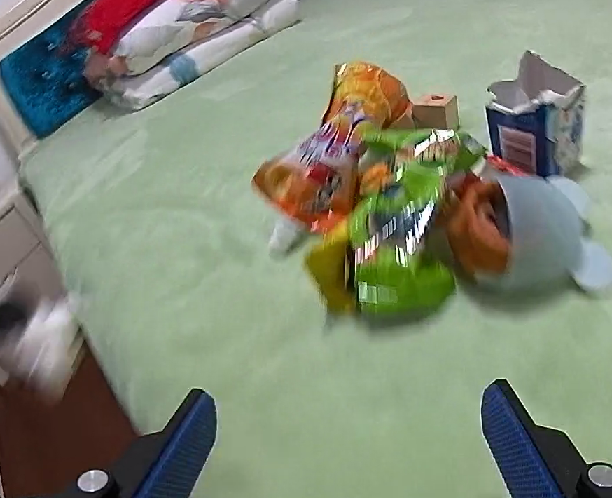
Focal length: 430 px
distance camera the spot at pixel (246, 38)
Answer:
1244 mm
What distance separates the spot at pixel (2, 423) from the camera?
Answer:
1141 mm
Can you tell how far the spot at pixel (144, 465) is from the camera?
Answer:
77 mm
